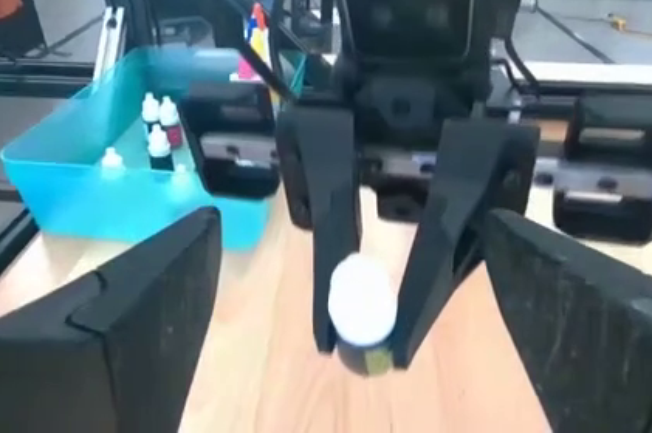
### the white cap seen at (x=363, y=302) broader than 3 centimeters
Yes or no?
no

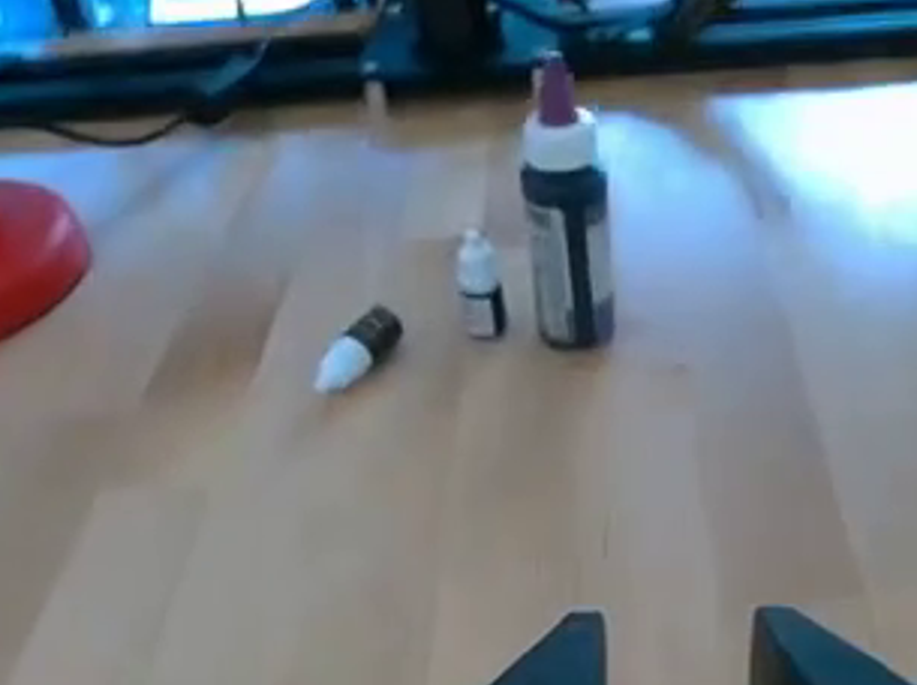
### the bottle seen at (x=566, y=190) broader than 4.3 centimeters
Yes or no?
no

